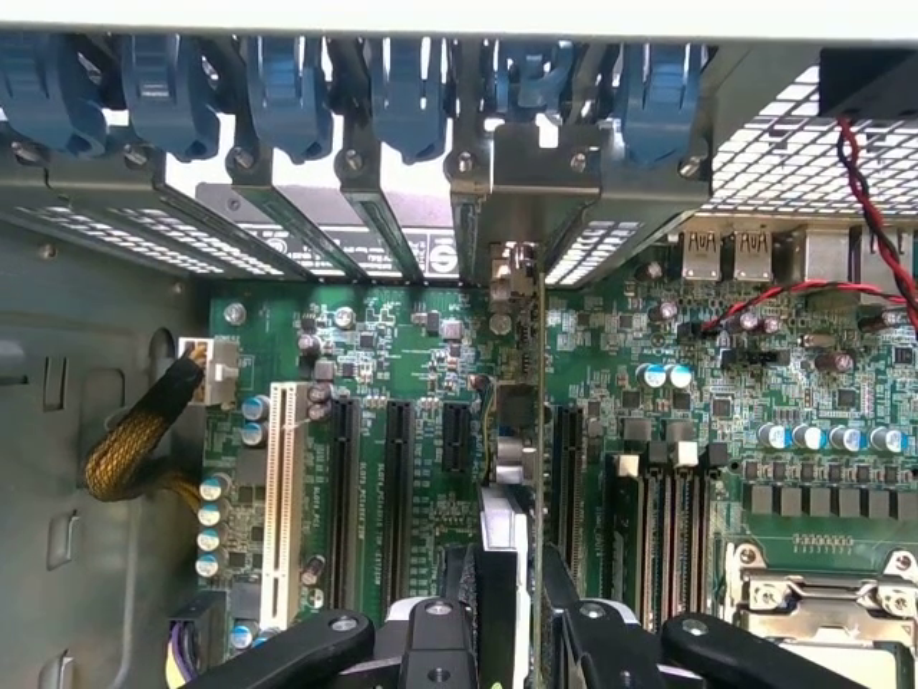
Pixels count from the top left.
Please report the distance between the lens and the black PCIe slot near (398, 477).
It's roughly 8.2 inches from the lens.

